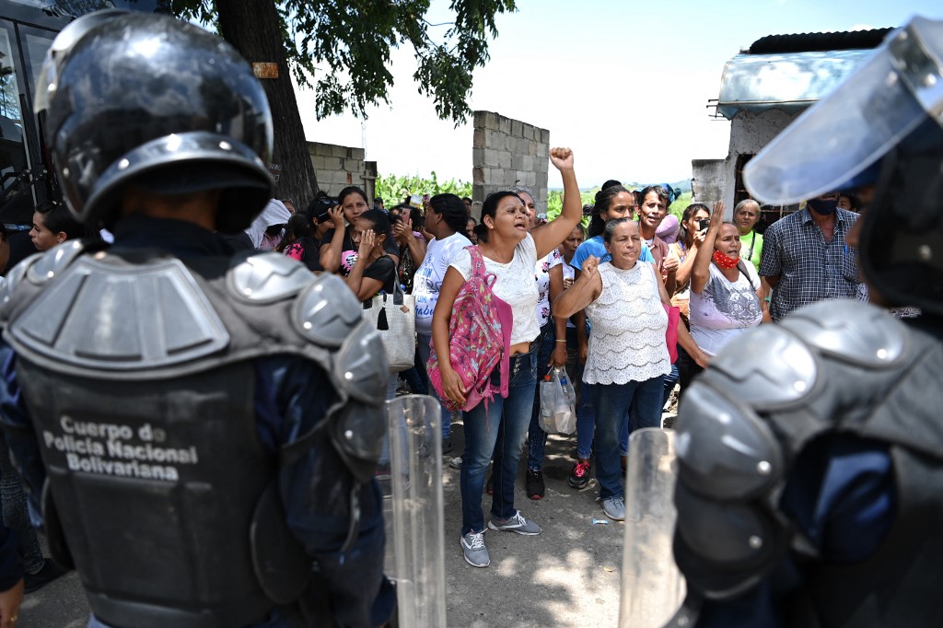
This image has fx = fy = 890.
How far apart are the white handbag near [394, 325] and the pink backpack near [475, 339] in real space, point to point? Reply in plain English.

The Euclidean distance from the white handbag near [394, 325] to the pink backpack near [475, 339] measures 0.73 metres.

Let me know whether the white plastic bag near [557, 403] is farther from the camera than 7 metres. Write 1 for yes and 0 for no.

0

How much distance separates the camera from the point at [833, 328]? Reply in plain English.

The point at [833, 328] appears at a camera distance of 1.75 metres.

